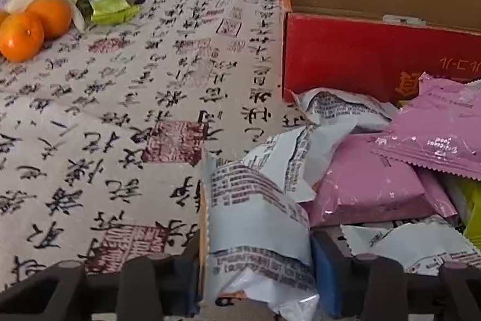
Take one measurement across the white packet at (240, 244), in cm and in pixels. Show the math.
Real size: about 3.5 cm
Edges: (202, 244), (309, 244)
Size in the image = 309 - 202 = 107 px
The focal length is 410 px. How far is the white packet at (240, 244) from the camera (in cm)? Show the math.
Distance = focal length * real size / size in the image = 410 * 3.5 / 107 = 13.4 cm
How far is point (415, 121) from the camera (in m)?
0.228
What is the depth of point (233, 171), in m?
0.147
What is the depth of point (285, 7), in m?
0.279
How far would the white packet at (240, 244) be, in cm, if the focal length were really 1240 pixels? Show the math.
Distance = focal length * real size / size in the image = 1240 * 3.5 / 107 = 40.6 cm
